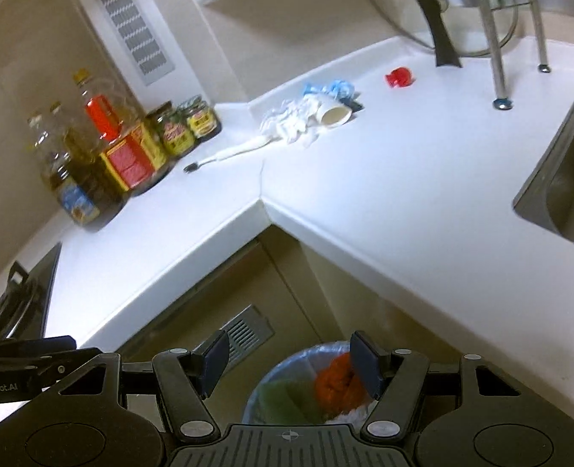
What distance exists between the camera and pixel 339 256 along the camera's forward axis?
0.901ft

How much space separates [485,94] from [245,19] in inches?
16.43

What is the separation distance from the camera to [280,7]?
0.493 m

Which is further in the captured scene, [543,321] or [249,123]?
[249,123]

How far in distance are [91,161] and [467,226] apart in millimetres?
648

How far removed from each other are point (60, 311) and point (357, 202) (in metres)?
0.461

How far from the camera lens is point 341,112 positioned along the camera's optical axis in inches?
17.87

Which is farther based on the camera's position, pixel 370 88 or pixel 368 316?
pixel 370 88

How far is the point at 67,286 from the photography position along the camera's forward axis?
17.72 inches

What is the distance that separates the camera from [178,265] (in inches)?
13.55

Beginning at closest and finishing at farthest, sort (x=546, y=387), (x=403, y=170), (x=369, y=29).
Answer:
(x=546, y=387), (x=403, y=170), (x=369, y=29)

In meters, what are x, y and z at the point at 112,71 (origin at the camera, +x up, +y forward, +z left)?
(0.381, 0.579, 0.397)

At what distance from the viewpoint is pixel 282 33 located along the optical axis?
1.703 feet

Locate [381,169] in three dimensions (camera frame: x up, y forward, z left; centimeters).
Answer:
(7.0, 32.4, -10.0)

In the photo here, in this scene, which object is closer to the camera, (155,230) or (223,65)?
(155,230)

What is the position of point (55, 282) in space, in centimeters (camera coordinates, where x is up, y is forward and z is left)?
(-8.5, 49.8, 45.4)

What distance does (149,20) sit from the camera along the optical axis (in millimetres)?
563

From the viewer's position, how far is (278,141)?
49.3cm

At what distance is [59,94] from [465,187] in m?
0.829

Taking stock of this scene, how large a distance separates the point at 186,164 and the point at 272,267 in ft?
1.041

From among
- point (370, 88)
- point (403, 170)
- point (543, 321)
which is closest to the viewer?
point (543, 321)

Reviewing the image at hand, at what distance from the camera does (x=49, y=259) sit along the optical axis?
615 millimetres

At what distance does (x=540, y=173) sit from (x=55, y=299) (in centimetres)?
70.6
